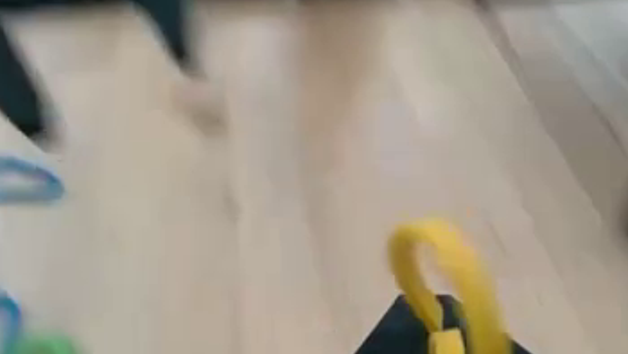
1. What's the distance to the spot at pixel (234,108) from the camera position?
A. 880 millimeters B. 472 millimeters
B
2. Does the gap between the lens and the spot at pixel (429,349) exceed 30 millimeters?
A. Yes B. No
A
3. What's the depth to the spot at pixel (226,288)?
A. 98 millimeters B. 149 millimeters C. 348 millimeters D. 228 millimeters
C
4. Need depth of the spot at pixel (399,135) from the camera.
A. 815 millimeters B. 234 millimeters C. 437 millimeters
C
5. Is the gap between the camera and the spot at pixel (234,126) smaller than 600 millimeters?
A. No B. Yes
B
